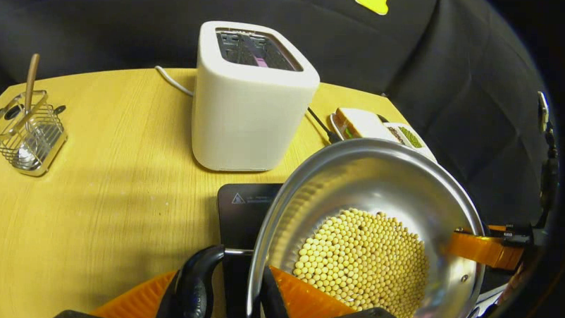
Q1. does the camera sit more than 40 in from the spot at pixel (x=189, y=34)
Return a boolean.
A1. false

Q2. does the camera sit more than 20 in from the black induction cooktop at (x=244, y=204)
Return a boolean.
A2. false

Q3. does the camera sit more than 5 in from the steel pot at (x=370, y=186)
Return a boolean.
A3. true

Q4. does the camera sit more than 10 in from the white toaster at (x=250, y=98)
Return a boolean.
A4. false

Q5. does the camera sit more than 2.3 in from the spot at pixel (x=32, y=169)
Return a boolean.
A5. true

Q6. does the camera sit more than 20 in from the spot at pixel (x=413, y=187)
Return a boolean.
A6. false

